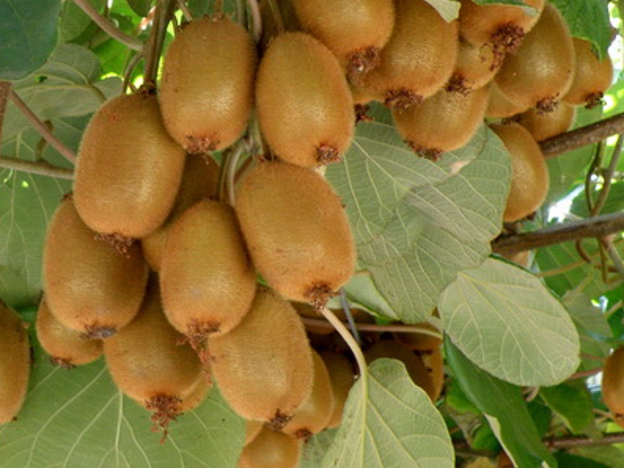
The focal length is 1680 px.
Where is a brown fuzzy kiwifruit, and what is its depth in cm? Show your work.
Pixel: (296, 231)
Endpoints: (260, 162), (330, 297)
Size in the image = √((330 − 260)² + (297 − 162)²) = 152 px
True size ≈ 5.8 cm
Depth = focal length × true size ÷ size in the image = 1680 × 5.8 ÷ 152 = 64.1 cm
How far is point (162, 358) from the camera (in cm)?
68.4
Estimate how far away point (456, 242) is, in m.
0.826
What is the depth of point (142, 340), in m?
0.685
